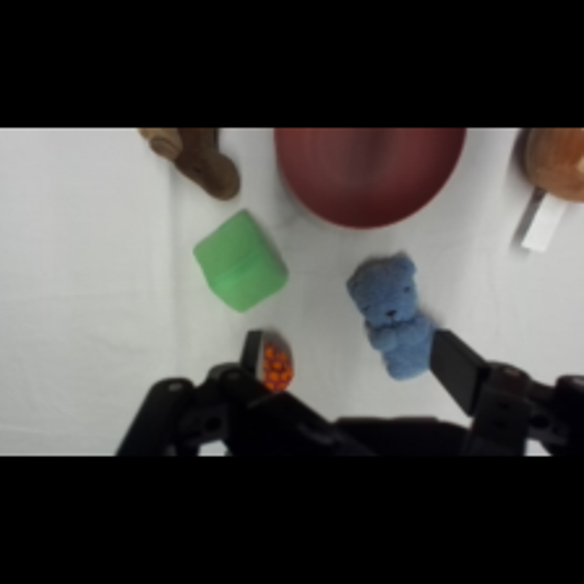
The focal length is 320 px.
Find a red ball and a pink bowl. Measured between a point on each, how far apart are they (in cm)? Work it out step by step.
Red ball: at (277, 366), depth ~ 37.0 cm
Pink bowl: at (368, 170), depth ~ 34.5 cm
Difference across the image ~ 24.2 cm
Depth difference = 37.0 - 34.5 = 2.5 cm
Distance = sqrt(difference across the image**2 + depth difference**2) = sqrt(24.2**2 + 2.5**2) = 24.3 cm
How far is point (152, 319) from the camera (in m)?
0.40
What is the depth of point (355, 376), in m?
0.43
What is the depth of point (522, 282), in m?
0.39
